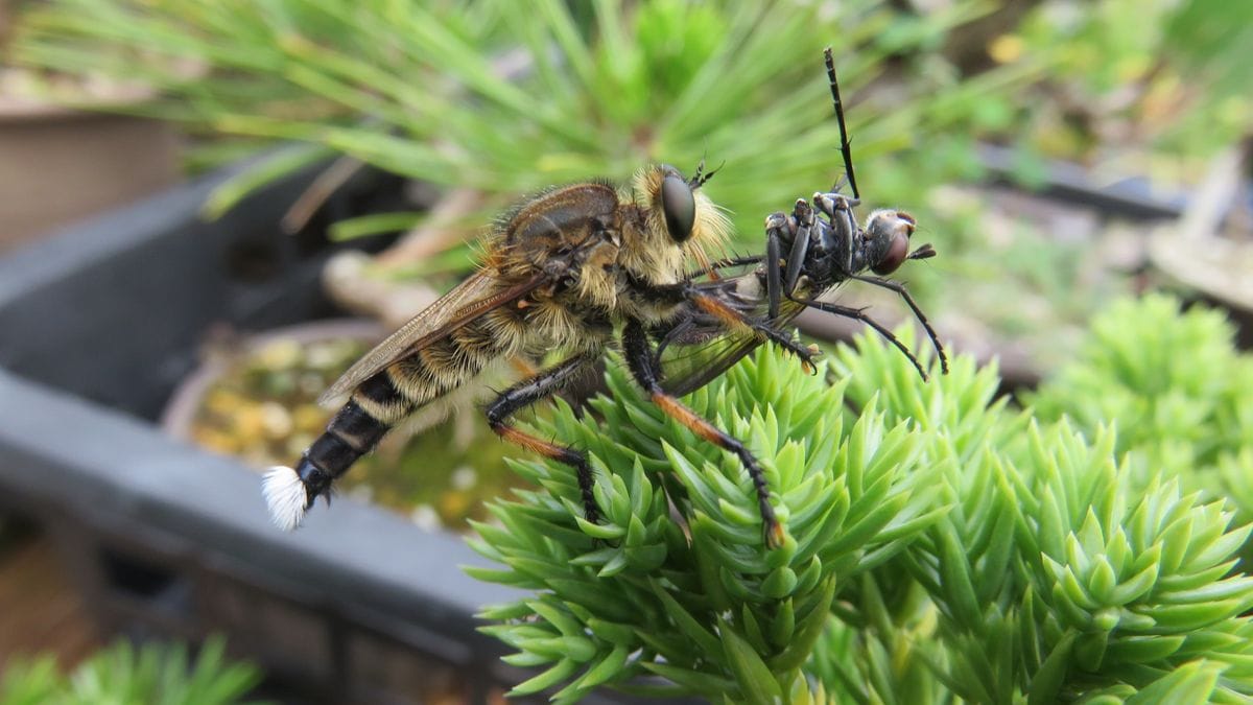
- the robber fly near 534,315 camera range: 6.1 cm
